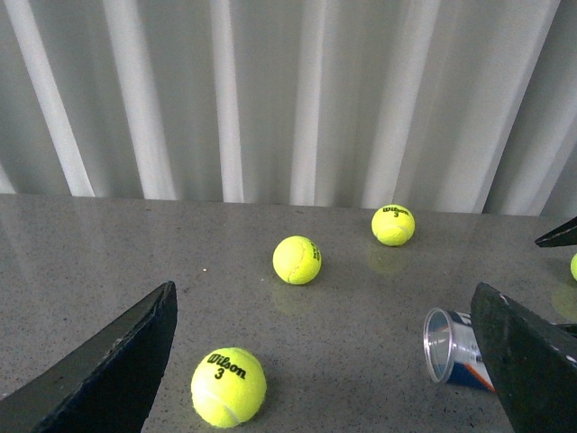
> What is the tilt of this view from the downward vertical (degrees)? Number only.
60
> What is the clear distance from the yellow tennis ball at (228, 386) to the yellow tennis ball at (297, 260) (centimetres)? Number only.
15.5
